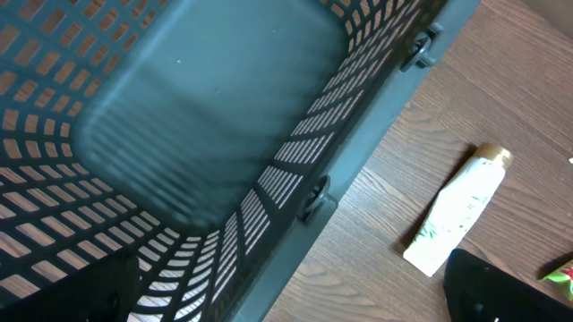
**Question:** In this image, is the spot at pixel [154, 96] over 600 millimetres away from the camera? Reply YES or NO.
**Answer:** NO

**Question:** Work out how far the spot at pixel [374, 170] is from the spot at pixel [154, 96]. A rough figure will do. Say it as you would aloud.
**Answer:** Three hundred twenty-five millimetres

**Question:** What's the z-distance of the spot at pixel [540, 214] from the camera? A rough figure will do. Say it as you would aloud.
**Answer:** Four hundred sixty-one millimetres

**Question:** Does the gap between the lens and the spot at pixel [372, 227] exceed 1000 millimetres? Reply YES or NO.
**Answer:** NO

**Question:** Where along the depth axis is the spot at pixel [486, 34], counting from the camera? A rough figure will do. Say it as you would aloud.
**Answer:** Four hundred sixty millimetres

